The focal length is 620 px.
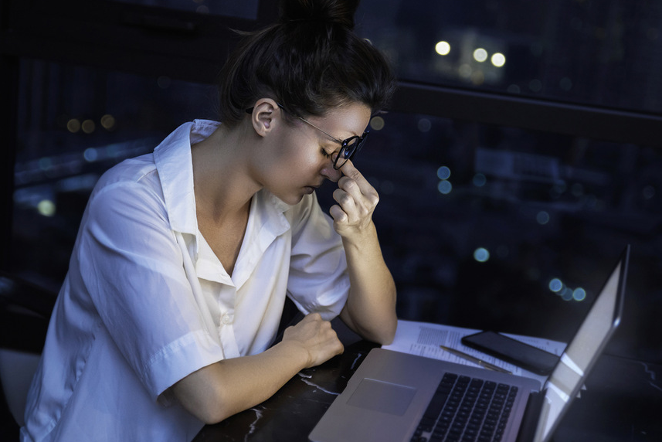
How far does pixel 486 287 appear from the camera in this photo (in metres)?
2.13

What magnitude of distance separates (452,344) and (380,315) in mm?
181

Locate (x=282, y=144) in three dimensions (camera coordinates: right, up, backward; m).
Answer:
(-0.10, 0.15, -1.23)

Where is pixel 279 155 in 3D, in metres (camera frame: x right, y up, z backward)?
(-0.10, 0.13, -1.24)

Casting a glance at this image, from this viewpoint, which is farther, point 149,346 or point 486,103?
point 486,103

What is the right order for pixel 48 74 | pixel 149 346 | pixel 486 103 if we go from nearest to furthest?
pixel 149 346, pixel 486 103, pixel 48 74

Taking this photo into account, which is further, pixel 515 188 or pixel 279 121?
pixel 515 188

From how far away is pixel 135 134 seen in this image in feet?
7.35

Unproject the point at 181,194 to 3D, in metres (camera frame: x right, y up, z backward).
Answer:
(-0.29, 0.05, -1.20)

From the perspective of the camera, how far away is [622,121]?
1753 mm

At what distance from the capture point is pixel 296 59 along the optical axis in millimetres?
1194

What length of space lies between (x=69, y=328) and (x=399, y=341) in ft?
2.30

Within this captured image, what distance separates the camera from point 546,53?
1902 mm

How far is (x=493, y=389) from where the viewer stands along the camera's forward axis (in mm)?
1156

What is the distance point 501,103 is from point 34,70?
1.62m

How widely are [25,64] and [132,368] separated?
61.2 inches

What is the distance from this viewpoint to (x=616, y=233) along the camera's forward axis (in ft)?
6.68

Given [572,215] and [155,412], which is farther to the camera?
[572,215]

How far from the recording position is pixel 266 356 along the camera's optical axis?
44.8 inches

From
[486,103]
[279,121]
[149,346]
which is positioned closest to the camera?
[149,346]

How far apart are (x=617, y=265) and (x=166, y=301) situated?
0.77 meters

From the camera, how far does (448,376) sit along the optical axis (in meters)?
1.20

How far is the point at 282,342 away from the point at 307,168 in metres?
0.34
